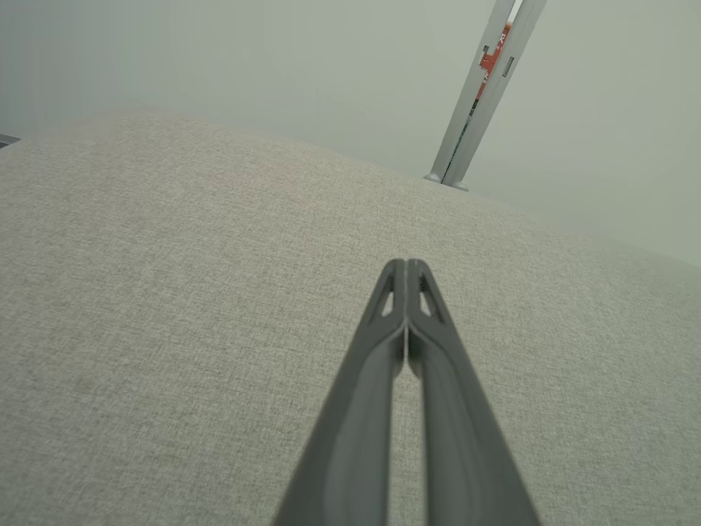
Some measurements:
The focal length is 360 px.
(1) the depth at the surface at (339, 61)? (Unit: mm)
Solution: The depth is 648 mm.
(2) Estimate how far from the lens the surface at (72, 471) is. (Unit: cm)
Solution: It's roughly 15.8 cm from the lens.
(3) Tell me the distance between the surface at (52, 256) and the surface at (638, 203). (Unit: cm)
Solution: Somewhere around 98.6 cm.
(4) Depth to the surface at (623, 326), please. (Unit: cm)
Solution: Close to 28.5 cm.
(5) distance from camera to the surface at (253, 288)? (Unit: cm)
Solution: 23.8 cm from the camera.
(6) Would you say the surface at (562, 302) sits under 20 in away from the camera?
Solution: Yes.
